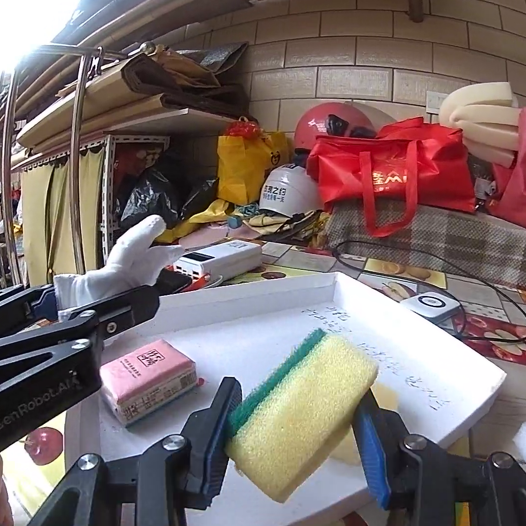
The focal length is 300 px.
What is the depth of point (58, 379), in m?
0.074
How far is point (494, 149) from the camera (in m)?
0.572
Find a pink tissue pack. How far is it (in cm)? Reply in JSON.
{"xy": [148, 379], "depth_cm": 19.3}
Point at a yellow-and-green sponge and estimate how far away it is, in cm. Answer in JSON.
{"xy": [303, 411], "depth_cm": 9.5}
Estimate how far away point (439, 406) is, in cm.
22.1
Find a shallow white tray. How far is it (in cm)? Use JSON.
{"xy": [470, 396], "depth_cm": 22.2}
